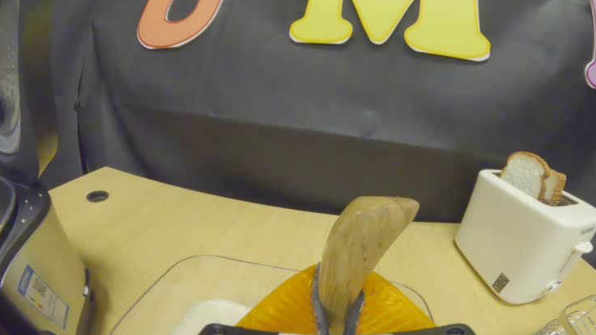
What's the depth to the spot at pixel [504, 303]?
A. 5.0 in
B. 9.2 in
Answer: B
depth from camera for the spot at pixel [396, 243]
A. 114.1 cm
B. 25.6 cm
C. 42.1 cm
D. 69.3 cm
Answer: C
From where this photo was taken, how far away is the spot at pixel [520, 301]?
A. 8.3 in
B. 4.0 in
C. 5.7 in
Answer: A
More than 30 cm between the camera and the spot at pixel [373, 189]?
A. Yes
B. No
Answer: A
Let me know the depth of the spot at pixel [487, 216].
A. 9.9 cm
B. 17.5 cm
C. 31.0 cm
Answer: C
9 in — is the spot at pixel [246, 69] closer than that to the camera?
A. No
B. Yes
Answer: A
